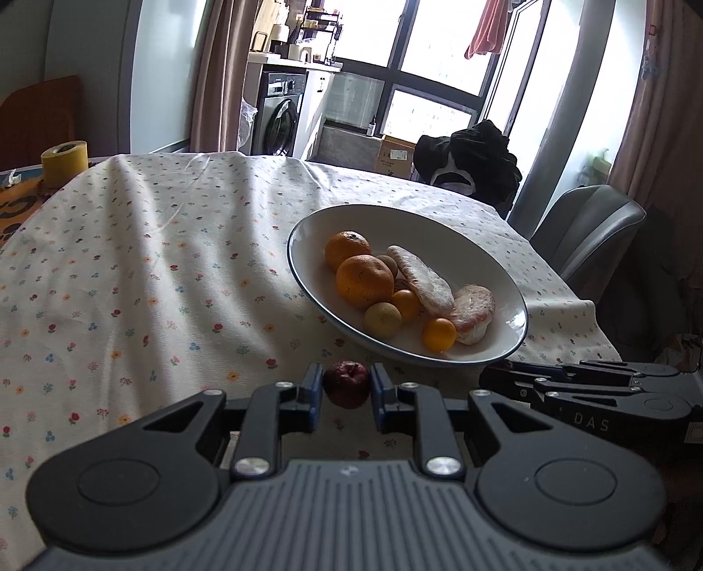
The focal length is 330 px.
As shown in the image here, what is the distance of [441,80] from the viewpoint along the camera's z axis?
2.252m

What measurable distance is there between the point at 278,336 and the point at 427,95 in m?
2.837

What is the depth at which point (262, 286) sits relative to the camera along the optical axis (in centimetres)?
24.8

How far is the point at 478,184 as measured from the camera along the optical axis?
1.155 meters

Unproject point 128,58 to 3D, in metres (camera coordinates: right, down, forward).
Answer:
(-0.602, -0.647, 0.567)

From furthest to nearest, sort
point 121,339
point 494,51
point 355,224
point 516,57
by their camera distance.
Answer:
point 516,57
point 494,51
point 355,224
point 121,339

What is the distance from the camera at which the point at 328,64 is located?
2.247m

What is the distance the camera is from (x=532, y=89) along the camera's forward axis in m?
1.387

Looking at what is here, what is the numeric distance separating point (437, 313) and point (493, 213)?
42.5cm

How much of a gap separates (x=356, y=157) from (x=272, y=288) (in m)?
2.709

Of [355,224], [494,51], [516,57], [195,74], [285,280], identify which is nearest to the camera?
[285,280]

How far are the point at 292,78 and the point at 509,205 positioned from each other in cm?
138.5

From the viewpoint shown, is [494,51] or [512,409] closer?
[512,409]

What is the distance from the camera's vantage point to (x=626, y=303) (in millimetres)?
1000

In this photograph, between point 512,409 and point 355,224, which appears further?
point 355,224

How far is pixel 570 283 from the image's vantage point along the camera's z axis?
34.04 inches

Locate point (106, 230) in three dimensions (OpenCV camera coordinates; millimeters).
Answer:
(-246, -63, 263)

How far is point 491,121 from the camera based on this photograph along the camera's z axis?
3.703 feet

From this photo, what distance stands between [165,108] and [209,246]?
0.913 metres

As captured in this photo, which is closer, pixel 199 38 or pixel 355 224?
pixel 355 224

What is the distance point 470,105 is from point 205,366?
2904 mm

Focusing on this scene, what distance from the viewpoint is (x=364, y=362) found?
8.67 inches

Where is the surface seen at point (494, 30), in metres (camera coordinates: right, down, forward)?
(0.899, -1.593, 1.349)
